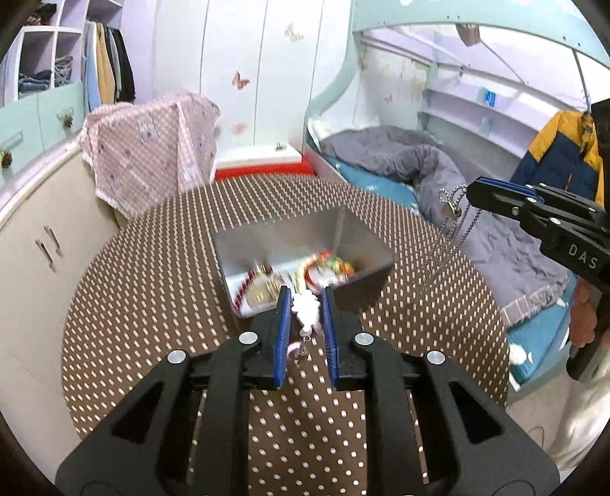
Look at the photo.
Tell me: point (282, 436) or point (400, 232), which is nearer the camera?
Point (282, 436)
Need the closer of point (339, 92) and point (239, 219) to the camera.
Point (239, 219)
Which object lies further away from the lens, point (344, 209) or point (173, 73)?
Point (173, 73)
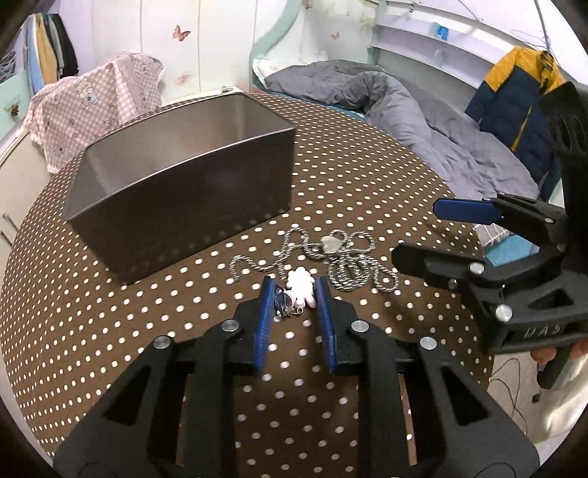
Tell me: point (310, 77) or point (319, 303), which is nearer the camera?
Point (319, 303)
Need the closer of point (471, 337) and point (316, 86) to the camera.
Point (471, 337)
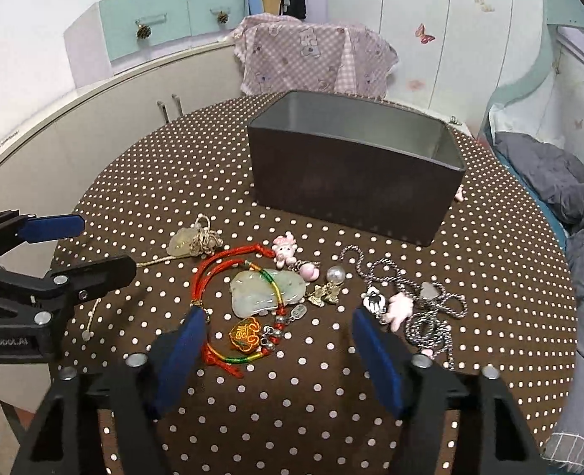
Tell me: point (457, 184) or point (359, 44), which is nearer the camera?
Point (457, 184)
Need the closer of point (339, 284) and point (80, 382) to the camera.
Point (80, 382)
